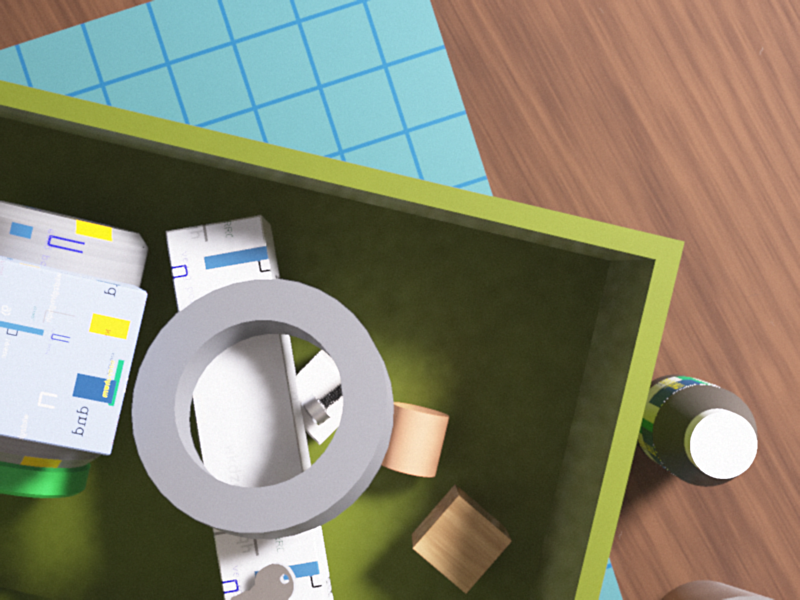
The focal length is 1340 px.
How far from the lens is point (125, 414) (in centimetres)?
70.1

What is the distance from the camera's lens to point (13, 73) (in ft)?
2.295

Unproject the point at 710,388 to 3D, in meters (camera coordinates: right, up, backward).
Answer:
(0.148, -0.042, -0.638)

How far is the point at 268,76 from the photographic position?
701mm

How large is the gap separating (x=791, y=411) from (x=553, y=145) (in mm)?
189

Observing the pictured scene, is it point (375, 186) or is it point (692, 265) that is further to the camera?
point (692, 265)

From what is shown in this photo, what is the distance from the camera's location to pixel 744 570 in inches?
28.08

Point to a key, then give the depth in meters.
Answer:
(271, 584), 0.618 meters

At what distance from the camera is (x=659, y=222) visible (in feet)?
2.324

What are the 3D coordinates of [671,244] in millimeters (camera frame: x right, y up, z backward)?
(119, 24, -586)

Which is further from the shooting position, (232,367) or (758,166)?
(758,166)

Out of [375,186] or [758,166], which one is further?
[758,166]

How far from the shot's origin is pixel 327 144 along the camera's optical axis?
2.304ft

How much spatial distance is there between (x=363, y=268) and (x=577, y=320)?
0.115 metres

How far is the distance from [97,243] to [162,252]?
0.080m

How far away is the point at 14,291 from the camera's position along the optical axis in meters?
0.560

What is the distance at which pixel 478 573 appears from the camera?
671mm

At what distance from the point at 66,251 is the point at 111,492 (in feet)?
0.496
